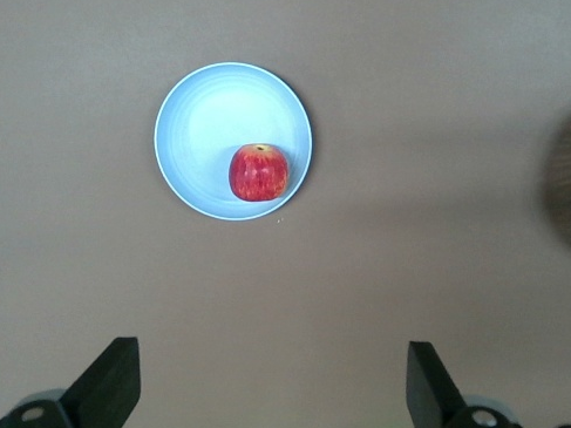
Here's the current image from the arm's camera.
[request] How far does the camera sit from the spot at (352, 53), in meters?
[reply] Approximately 0.555 meters.
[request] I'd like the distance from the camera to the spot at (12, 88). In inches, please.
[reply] It's 23.5 inches away.
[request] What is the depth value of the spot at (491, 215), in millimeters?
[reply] The spot at (491, 215) sits about 595 millimeters away.
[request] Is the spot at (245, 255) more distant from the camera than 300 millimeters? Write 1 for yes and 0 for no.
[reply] 1
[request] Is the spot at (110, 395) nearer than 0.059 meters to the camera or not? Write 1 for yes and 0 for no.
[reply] 0
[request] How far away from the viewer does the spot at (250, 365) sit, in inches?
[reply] Close to 26.7 inches.
